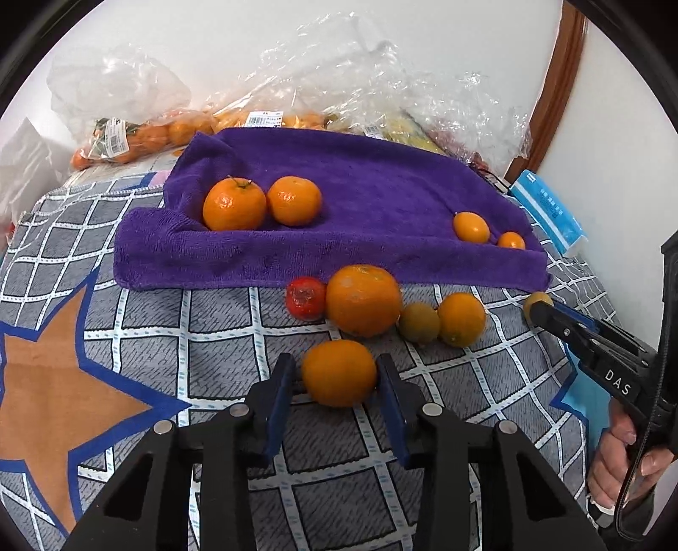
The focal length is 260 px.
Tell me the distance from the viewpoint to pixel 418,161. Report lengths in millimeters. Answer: Looks like 305 millimeters.
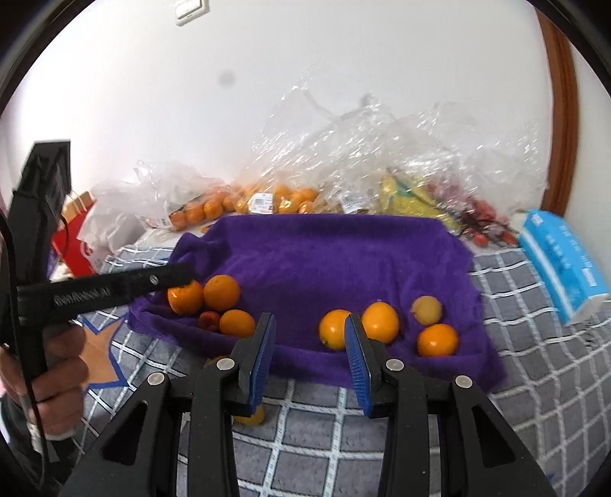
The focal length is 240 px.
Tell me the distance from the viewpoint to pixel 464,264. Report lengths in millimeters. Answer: Looks like 200 millimeters.
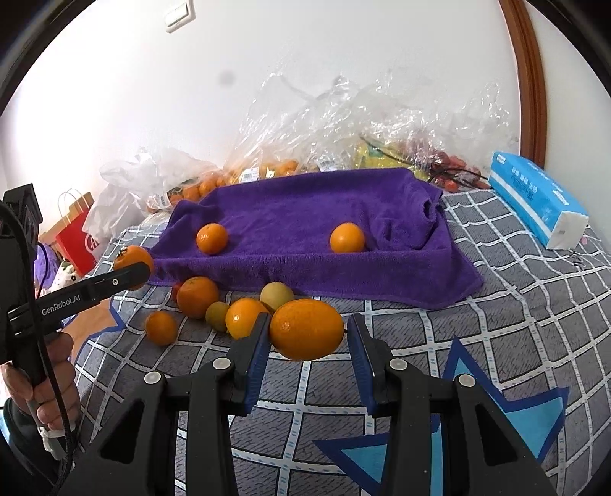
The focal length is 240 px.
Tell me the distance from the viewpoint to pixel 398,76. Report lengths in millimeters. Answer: Looks like 235 millimeters.
